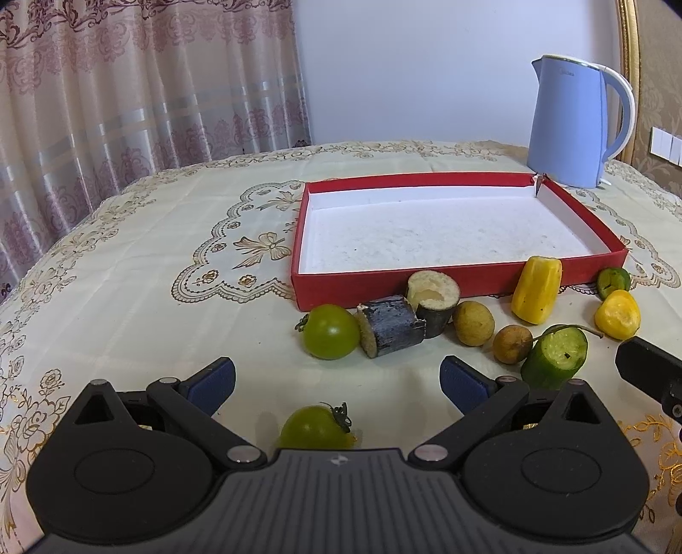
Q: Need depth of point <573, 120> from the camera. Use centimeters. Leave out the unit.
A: 36.7
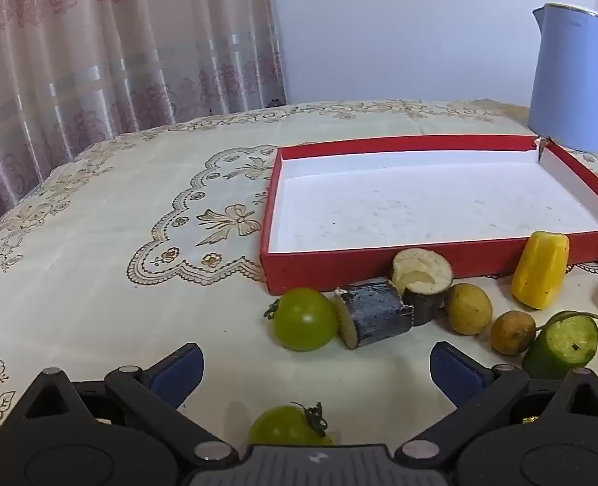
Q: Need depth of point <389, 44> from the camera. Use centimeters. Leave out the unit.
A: 109.5
